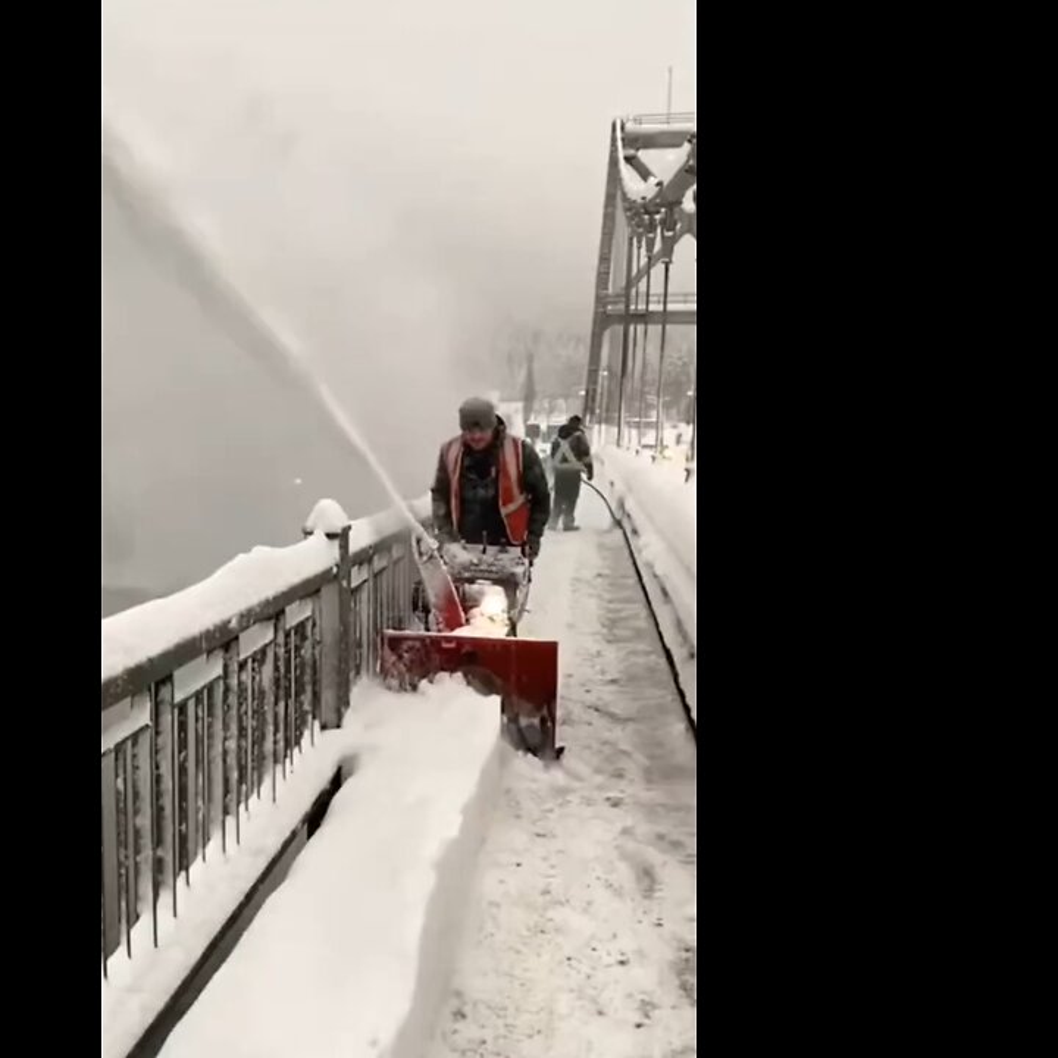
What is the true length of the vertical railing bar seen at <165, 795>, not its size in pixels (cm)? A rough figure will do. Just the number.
77
